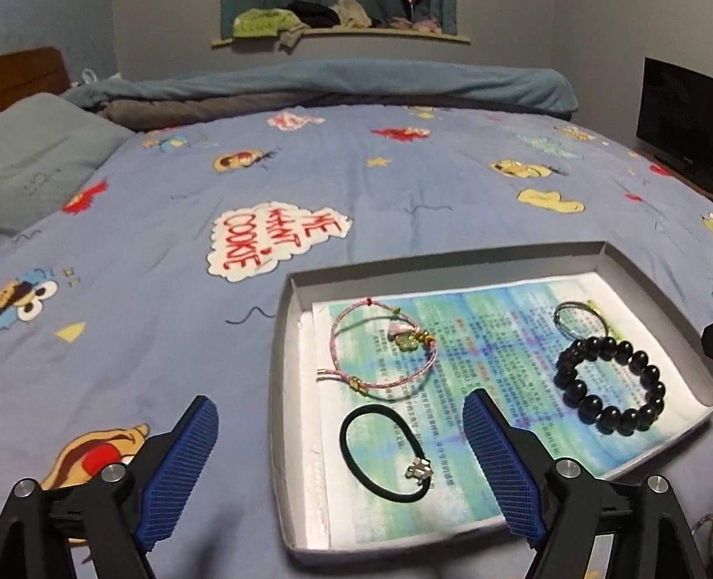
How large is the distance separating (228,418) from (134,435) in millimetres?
66

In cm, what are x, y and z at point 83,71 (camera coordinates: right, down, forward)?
(-141.4, -118.3, 117.5)

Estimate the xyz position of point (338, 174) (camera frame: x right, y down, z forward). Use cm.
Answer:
(-2.5, -17.1, 50.8)

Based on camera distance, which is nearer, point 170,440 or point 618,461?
point 170,440

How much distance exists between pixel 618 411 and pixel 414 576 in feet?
0.50

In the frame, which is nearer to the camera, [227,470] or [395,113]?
[227,470]

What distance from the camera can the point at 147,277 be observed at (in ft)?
1.00

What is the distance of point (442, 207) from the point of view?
410 mm

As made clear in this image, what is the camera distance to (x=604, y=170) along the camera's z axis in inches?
22.97

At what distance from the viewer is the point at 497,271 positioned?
27.8 centimetres

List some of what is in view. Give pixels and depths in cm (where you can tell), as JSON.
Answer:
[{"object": "bedspread", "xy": [140, 247], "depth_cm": 34.9}, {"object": "pink cord bracelet", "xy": [385, 350]}, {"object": "grey tray", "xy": [284, 362], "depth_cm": 20.2}, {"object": "printed paper liner", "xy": [486, 339], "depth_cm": 23.7}, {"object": "black hair tie", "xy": [388, 454]}]

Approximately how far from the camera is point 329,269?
26.0 centimetres

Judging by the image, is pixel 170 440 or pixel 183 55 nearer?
pixel 170 440

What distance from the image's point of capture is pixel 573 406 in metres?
0.19

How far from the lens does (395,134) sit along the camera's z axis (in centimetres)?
70.7

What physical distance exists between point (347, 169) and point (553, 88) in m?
1.03

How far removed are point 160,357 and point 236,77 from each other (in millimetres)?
1047

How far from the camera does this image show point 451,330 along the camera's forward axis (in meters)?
0.25
